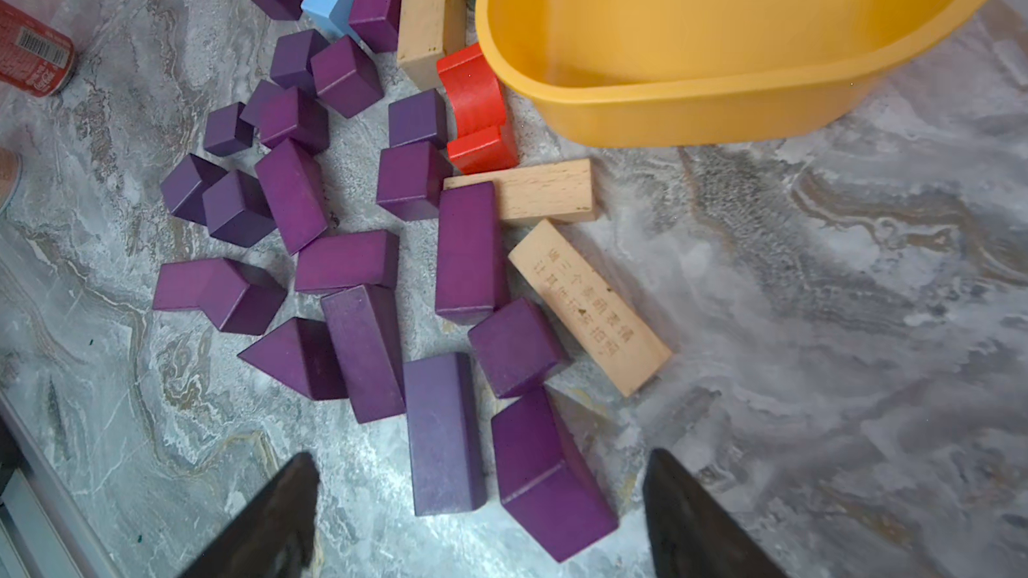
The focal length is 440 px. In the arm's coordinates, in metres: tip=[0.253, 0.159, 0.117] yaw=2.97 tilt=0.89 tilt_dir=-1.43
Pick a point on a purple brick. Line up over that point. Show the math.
Purple brick: pixel (553, 498)
Going straight down, the gripper lands at: (552, 447)
Gap right in the image ≈ -0.001 m
Gap up in the image ≈ -0.016 m
Image right, in the arm's axes = (cos(yaw), sin(yaw)) = (cos(2.97), sin(2.97)) = (-0.985, 0.171)
Image up, in the arm's axes = (-sin(yaw), cos(yaw)) = (-0.171, -0.985)
Move = gap right × image right + gap up × image up = -0.001 × (-0.985, 0.171) + (-0.016) × (-0.171, -0.985) = (0.004, 0.016) m
Goal = tip + move = (0.253, 0.159) + (0.004, 0.016) = (0.257, 0.175) m
Length of the move = √(0.004² + 0.016²) = 0.016 m
Lined up already (within 0.02 m)? 0.016 < 0.02, so yes
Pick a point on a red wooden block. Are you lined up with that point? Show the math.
Red wooden block: pixel (483, 151)
Going straight down, the gripper lands at: (552, 447)
Gap right in the image ≈ -0.025 m
Gap up in the image ≈ 0.122 m
Image right, in the arm's axes = (cos(yaw), sin(yaw)) = (cos(2.97), sin(2.97)) = (-0.985, 0.171)
Image up, in the arm's axes = (-sin(yaw), cos(yaw)) = (-0.171, -0.985)
Move = gap right × image right + gap up × image up = -0.025 × (-0.985, 0.171) + 0.122 × (-0.171, -0.985) = (0.004, -0.124) m
Goal = tip + move = (0.253, 0.159) + (0.004, -0.124) = (0.257, 0.035) m
Length of the move = √(0.004² + (-0.124)²) = 0.124 m
Lined up (within 0.02 m)? 0.124 ≥ 0.02, so no
